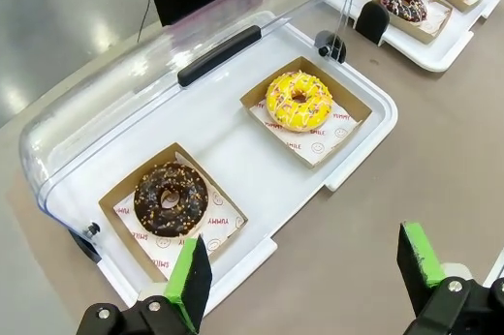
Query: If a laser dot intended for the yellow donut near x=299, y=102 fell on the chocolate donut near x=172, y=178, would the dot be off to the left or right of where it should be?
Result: Left.
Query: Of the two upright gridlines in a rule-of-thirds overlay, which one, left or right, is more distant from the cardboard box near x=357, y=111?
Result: Left.
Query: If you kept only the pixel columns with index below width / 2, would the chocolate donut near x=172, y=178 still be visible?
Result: Yes.
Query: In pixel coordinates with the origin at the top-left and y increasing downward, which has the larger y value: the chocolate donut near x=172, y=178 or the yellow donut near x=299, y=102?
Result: The chocolate donut.
